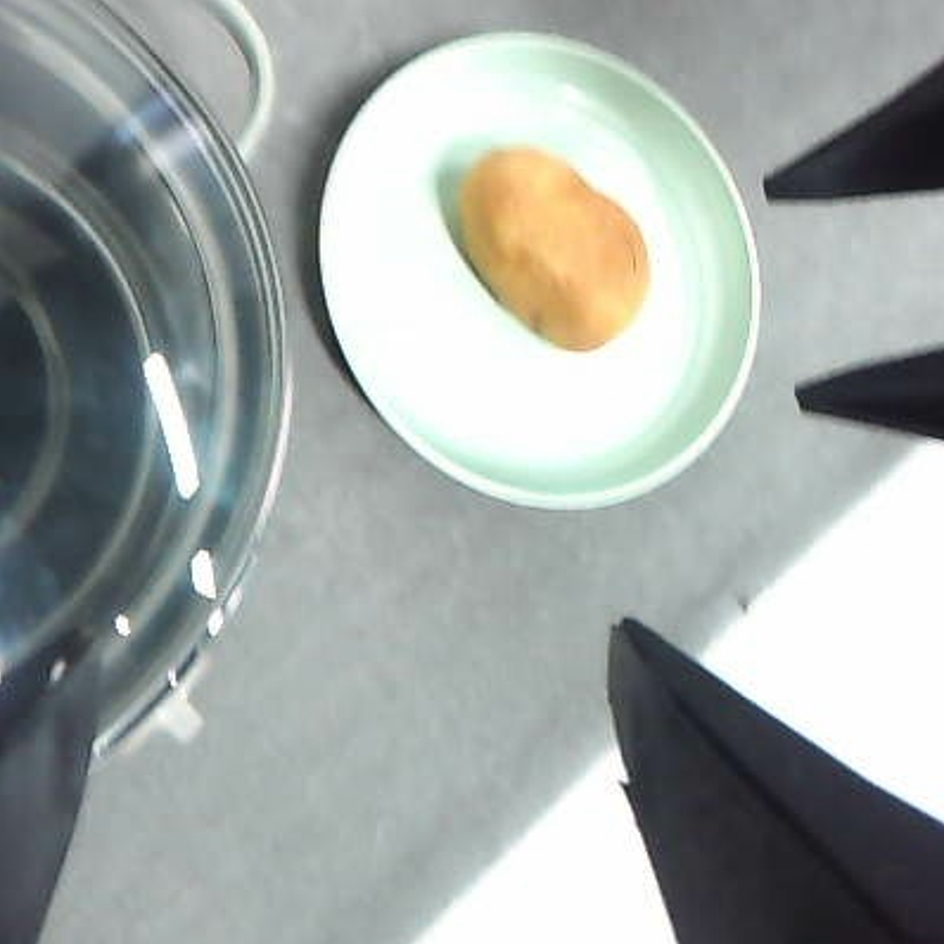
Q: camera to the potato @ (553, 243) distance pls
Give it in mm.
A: 436 millimeters.
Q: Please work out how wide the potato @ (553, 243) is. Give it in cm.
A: 5.9 centimeters.
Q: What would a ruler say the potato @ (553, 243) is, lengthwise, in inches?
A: 3.6 inches.
